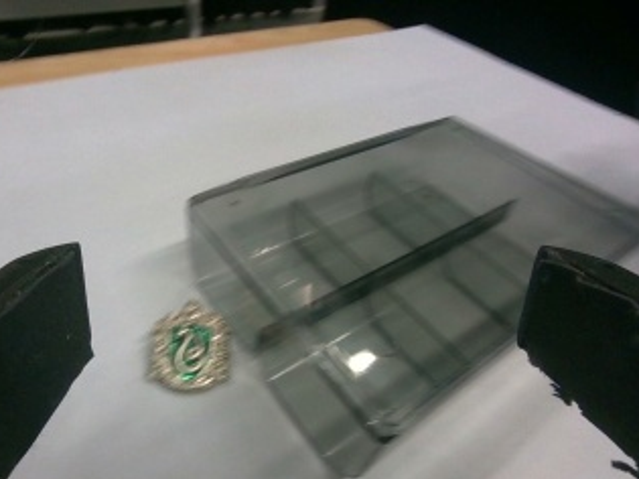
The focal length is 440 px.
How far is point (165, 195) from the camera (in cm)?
26.6
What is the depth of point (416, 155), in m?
0.28
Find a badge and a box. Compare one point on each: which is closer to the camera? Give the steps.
Badge: at (189, 346), depth ~ 18.3 cm
Box: at (410, 275), depth ~ 23.0 cm
Compare the depths: 18.3 < 23.0
Answer: badge
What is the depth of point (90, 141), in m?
0.30
